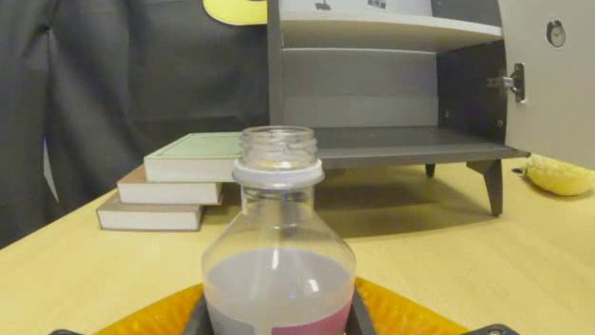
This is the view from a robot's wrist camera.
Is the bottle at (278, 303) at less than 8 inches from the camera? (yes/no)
yes

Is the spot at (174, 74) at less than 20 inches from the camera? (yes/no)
no

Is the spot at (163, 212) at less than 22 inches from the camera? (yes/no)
yes

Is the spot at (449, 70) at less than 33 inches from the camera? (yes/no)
yes

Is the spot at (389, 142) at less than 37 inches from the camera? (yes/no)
yes

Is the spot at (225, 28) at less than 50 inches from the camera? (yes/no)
yes

